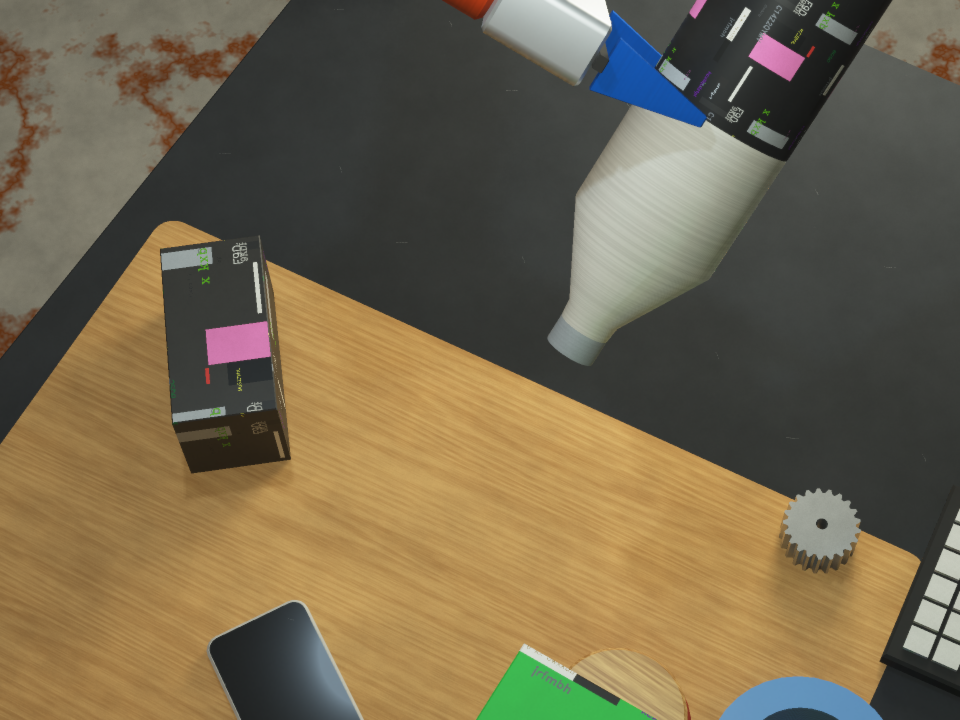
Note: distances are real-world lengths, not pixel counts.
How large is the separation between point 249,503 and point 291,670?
12.3cm

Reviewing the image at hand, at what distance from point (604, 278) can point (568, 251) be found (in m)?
0.303

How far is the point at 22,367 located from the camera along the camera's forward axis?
1.284m

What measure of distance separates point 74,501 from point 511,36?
48.0cm

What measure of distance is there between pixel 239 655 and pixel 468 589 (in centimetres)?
15.1

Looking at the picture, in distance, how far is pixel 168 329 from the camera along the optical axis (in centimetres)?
120.8

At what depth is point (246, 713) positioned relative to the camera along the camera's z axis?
1153 millimetres

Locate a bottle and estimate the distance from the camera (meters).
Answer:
(708, 172), 0.980 meters

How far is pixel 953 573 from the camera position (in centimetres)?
117.5

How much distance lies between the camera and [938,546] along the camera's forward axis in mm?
1187

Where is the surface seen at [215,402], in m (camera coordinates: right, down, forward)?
(-0.168, 0.027, 1.181)

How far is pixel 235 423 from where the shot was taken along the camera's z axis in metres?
1.187

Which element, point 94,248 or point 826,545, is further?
point 94,248

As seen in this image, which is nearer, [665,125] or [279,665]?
[665,125]

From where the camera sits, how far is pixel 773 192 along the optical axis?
1.336 metres

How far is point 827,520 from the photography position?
1.187 meters

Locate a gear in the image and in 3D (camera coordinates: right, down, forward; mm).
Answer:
[819, 531], at (216, 109, 1184)

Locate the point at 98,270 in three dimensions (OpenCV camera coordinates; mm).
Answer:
(-270, -63, 1320)

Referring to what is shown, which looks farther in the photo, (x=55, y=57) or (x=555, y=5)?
(x=55, y=57)
